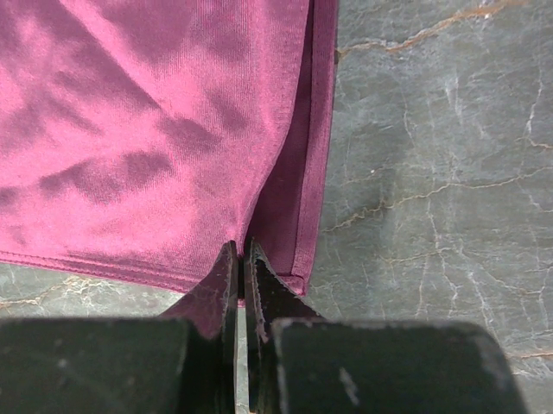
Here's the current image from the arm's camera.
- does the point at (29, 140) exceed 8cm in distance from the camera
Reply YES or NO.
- YES
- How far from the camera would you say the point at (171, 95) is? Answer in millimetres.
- 150mm
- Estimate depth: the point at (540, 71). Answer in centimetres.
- 13.0cm
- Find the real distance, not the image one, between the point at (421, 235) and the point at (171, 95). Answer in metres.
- 0.113m
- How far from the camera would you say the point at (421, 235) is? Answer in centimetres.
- 14.7cm
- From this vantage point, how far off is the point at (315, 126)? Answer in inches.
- 5.7in
